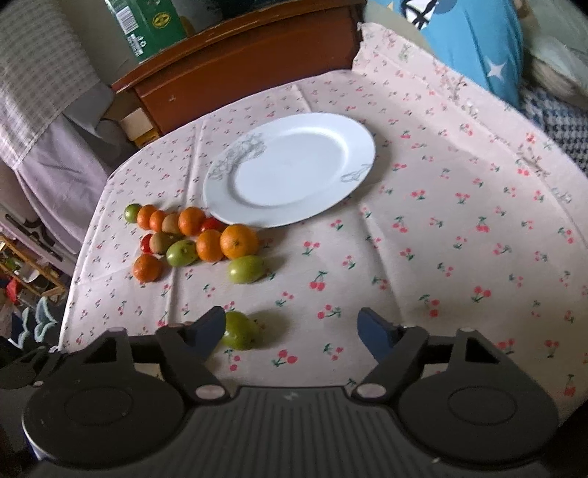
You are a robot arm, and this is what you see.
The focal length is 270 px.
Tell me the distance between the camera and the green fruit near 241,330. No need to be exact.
0.18 metres.
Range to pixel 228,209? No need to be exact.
0.28 metres.
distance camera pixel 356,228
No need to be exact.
0.23 metres.
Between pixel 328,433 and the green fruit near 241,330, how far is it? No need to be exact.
0.15 metres.
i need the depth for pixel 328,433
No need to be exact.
0.04 metres.
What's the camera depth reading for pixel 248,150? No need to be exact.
0.34 metres.
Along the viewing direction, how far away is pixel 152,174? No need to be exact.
0.42 metres.
